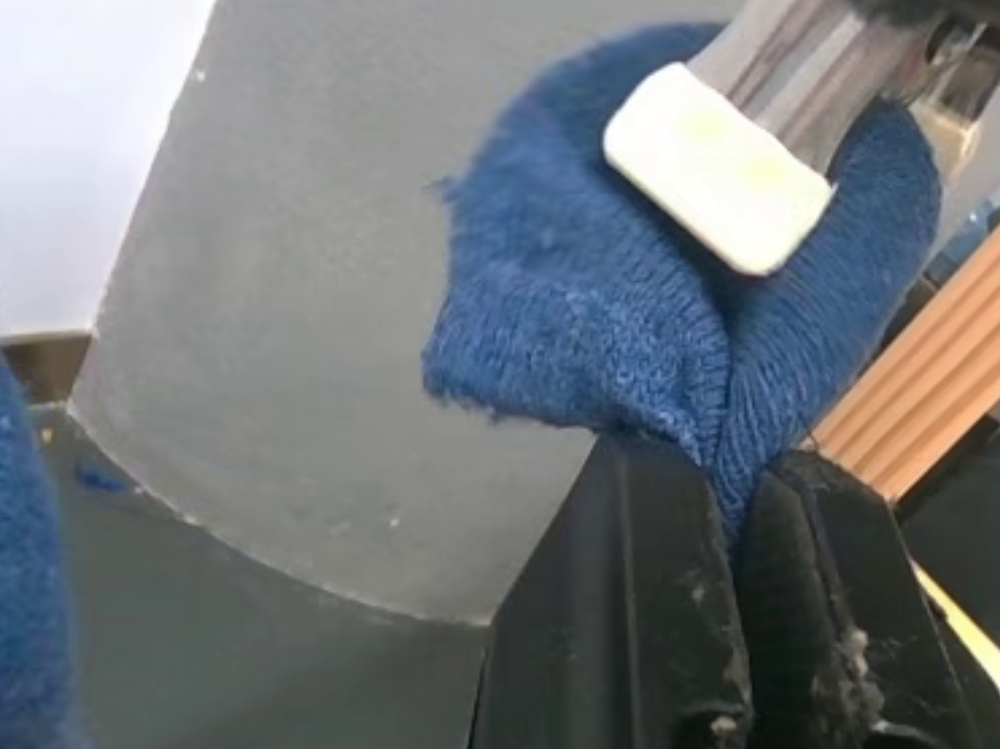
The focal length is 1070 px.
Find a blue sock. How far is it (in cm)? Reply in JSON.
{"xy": [642, 319], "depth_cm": 9.6}
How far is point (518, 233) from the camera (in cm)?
10.5
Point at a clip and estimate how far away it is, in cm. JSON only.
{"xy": [729, 165], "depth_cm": 9.7}
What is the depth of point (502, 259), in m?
0.10
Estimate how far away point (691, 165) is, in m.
0.10
